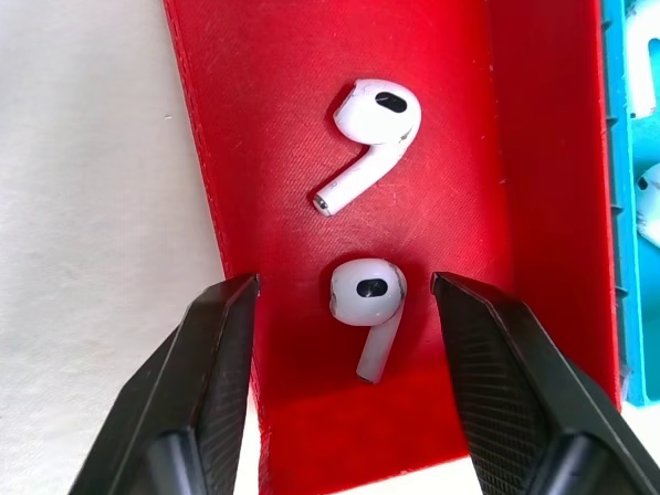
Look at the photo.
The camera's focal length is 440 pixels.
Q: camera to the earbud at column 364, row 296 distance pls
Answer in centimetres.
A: Its depth is about 10.7 centimetres.
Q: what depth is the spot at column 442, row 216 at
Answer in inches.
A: Maybe 4.6 inches.
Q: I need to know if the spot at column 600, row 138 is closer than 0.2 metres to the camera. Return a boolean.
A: True
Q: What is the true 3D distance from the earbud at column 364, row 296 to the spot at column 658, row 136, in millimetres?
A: My estimate is 100 millimetres.
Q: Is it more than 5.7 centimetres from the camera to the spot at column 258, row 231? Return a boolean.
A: True
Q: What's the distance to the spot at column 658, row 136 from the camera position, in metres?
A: 0.127 metres, roughly.
